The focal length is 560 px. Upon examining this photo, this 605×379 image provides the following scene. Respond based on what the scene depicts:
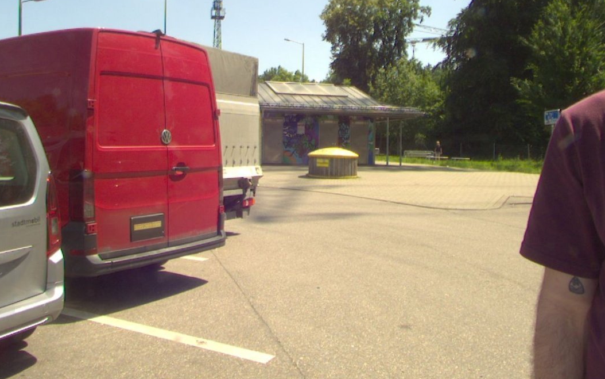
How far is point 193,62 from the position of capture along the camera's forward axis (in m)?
5.78

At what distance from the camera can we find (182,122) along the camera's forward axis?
18.4 feet

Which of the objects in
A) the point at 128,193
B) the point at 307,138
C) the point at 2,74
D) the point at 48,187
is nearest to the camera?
the point at 48,187

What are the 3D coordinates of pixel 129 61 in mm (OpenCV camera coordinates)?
(-1608, -1127, 5040)

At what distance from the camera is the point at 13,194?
3.55 meters

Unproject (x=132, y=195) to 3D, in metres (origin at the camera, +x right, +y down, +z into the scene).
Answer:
(-1.56, 0.05, 5.08)

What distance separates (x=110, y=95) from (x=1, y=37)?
1.44 metres

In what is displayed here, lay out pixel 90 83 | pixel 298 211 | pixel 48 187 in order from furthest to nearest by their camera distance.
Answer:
pixel 298 211 > pixel 90 83 > pixel 48 187

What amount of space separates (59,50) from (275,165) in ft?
74.1

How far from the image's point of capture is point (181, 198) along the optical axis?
18.4 ft

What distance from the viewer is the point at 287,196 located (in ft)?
51.2

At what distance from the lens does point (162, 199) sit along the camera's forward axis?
5.38m

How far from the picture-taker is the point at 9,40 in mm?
5429

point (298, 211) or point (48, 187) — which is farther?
point (298, 211)

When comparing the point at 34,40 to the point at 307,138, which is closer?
the point at 34,40

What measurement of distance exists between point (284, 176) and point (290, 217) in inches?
402

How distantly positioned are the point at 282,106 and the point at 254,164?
18365 millimetres

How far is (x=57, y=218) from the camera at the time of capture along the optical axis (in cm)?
375

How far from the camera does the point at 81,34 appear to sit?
4.85 metres

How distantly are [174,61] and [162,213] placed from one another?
4.85ft

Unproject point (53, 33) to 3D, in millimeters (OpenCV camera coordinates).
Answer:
(-2343, -1399, 5017)

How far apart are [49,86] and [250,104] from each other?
179 inches
